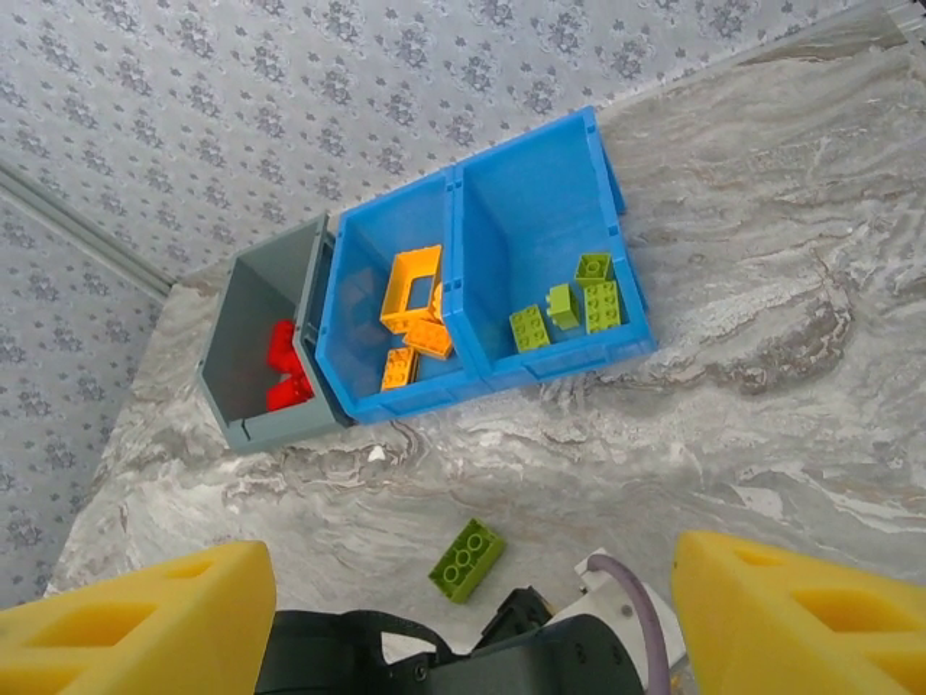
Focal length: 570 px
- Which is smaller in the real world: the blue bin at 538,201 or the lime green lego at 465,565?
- The lime green lego
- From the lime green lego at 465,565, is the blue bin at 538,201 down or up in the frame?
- Up
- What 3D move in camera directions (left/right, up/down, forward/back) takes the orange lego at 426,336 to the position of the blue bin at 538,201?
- Right by 12.4 cm, then up by 14.9 cm, then forward by 1.0 cm
